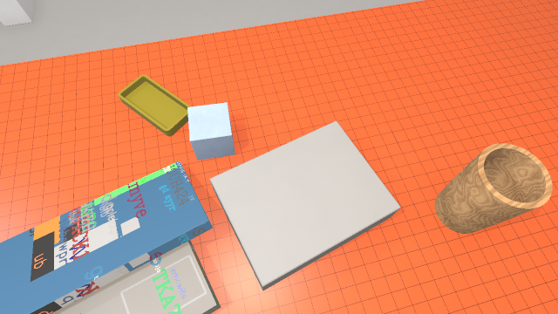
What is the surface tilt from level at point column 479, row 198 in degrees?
88 deg
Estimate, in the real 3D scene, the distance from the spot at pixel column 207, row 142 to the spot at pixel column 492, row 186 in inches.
8.8 inches
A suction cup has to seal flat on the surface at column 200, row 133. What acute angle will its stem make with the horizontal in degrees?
90 deg
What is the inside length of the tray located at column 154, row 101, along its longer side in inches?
2.7 inches
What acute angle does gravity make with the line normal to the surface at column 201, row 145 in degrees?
90 deg
